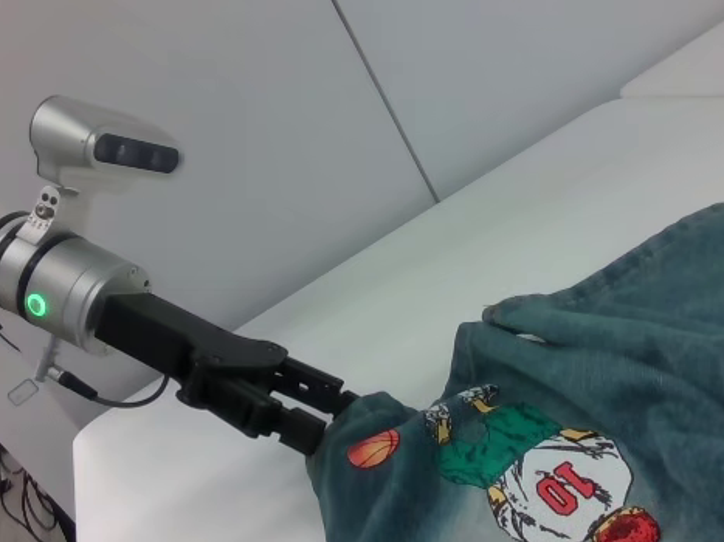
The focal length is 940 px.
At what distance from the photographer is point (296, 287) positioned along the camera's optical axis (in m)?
0.884

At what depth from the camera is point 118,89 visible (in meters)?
0.784

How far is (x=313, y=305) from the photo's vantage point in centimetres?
81.1

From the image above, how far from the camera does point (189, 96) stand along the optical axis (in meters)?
0.804

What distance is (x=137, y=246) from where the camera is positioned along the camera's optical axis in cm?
82.7

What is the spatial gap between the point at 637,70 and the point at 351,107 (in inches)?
11.80

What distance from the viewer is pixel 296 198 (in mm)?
860

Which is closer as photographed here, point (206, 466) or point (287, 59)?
point (206, 466)

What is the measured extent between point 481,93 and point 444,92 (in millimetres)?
38

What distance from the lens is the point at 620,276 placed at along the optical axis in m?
0.556

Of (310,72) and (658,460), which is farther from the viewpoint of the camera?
(310,72)

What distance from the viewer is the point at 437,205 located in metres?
0.891

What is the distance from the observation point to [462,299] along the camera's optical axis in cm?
66.2

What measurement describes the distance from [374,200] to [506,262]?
0.232 meters

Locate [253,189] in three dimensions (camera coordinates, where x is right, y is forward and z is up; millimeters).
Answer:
(-98, 845, 73)

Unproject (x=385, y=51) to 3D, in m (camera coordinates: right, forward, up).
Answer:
(0.021, 0.849, 0.198)

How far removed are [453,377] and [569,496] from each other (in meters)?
0.140

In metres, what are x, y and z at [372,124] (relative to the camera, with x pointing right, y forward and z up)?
(0.010, 0.863, 0.135)

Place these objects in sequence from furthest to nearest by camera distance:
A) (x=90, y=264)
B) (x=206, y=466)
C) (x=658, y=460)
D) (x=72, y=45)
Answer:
(x=72, y=45) → (x=206, y=466) → (x=90, y=264) → (x=658, y=460)

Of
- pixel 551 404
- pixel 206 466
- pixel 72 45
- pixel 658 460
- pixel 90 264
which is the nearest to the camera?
pixel 658 460

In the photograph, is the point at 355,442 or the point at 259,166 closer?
the point at 355,442

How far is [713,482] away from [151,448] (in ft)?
1.551

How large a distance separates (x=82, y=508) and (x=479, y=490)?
0.355 meters
